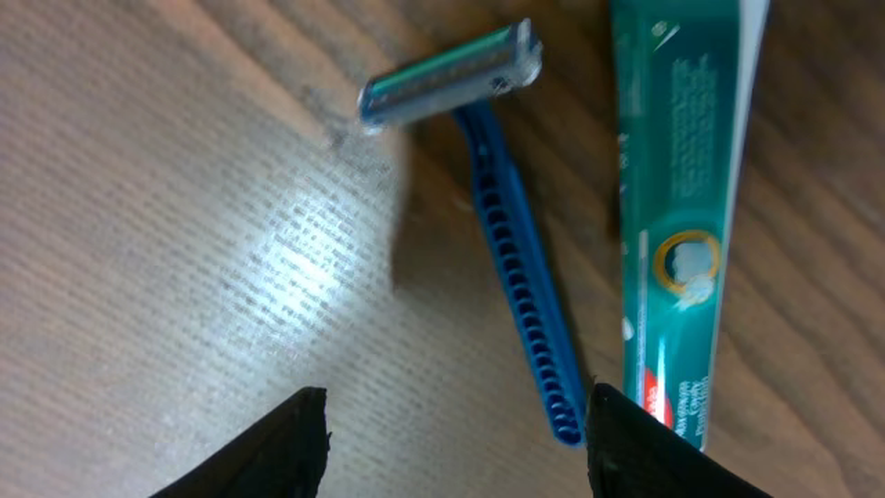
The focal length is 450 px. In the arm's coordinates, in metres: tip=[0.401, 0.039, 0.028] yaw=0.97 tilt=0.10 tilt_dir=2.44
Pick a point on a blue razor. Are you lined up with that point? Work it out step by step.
Blue razor: pixel (490, 67)
Going straight down, the gripper lands at: (442, 321)
Error right in the picture: about 0.008 m
Error up in the picture: about 0.068 m
Picture right, in the arm's axes = (cos(yaw), sin(yaw)) = (cos(0.97), sin(0.97)) = (0.565, 0.825)
Picture up, in the arm's axes = (-sin(yaw), cos(yaw)) = (-0.825, 0.565)
Move = error right * picture right + error up * picture up = 0.008 * (0.565, 0.825) + 0.068 * (-0.825, 0.565) = (-0.052, 0.045) m
Target = tip + move = (0.401, 0.039) + (-0.052, 0.045) = (0.349, 0.084) m
Distance to move = sqrt((-0.052)^2 + 0.045^2) = 0.069 m
Lined up (within 0.02 m)? 0.069 >= 0.02, so no
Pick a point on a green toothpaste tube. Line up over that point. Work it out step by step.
Green toothpaste tube: pixel (686, 40)
Going straight down, the gripper lands at: (442, 321)
Error right in the picture: about 0.051 m
Error up in the picture: about 0.075 m
Picture right, in the arm's axes = (cos(yaw), sin(yaw)) = (cos(0.97), sin(0.97)) = (0.565, 0.825)
Picture up, in the arm's axes = (-sin(yaw), cos(yaw)) = (-0.825, 0.565)
Move = error right * picture right + error up * picture up = 0.051 * (0.565, 0.825) + 0.075 * (-0.825, 0.565) = (-0.033, 0.084) m
Target = tip + move = (0.401, 0.039) + (-0.033, 0.084) = (0.368, 0.123) m
Distance to move = sqrt((-0.033)^2 + 0.084^2) = 0.090 m
Lined up before the move (within 0.02 m)? 0.090 >= 0.02, so no
